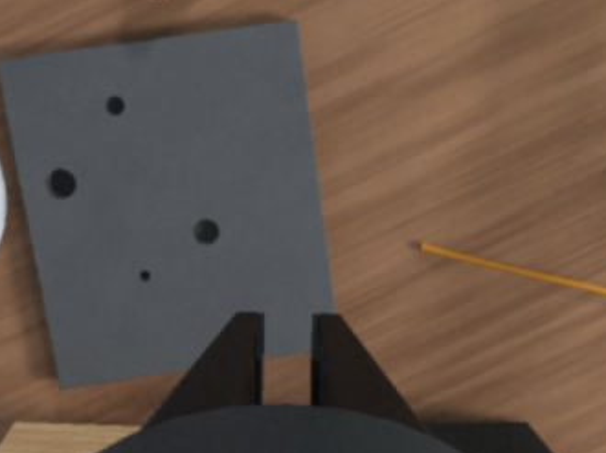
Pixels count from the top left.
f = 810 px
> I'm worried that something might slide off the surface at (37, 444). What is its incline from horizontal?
90°
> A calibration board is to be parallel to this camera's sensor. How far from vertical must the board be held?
79°
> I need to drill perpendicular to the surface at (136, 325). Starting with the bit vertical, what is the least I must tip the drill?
0°
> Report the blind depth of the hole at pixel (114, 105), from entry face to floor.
4 mm
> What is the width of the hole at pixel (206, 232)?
10 mm
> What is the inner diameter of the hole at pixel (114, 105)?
7 mm
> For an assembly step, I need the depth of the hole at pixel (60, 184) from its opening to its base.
8 mm
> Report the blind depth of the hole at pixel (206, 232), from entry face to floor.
5 mm
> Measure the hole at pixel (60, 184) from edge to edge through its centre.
11 mm
